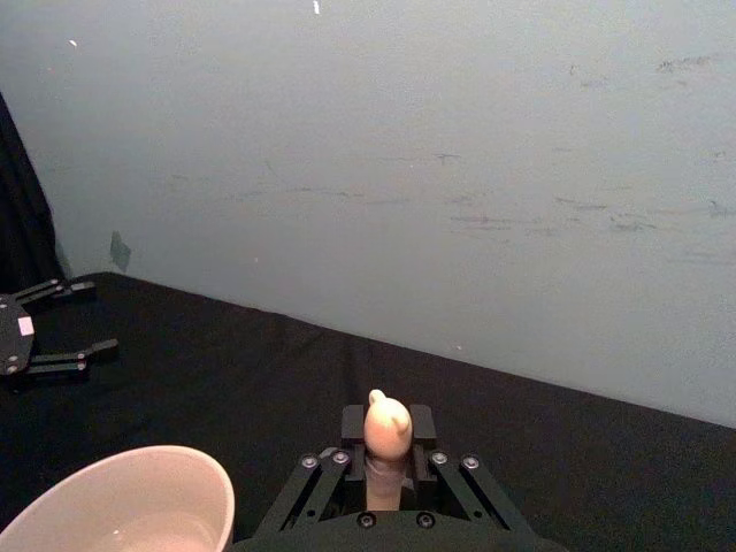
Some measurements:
**Question:** Say which is more distant from the camera: the surface at (444, 177) or the surface at (616, 459).
A. the surface at (616, 459)
B. the surface at (444, 177)
**Answer:** B.

**Question:** What depth does the camera see the surface at (522, 39) at?
A. 22.9 centimeters
B. 35.6 centimeters
C. 55.5 centimeters
**Answer:** B.

**Question:** Using depth, how far is the surface at (119, 495) from the surface at (185, 193)?
A. 28.7 centimeters
B. 43.9 centimeters
C. 18.7 centimeters
D. 67.2 centimeters
**Answer:** B.

**Question:** From where the camera sits, does the surface at (119, 495) lie nearer than the surface at (185, 193)?
A. Yes
B. No
**Answer:** A.

**Question:** So how far away from us is the surface at (254, 67) in this picture?
A. 101.7 centimeters
B. 49.7 centimeters
**Answer:** B.

**Question:** Distance of the surface at (231, 188) from camera < 27 centimeters?
A. Yes
B. No
**Answer:** B.

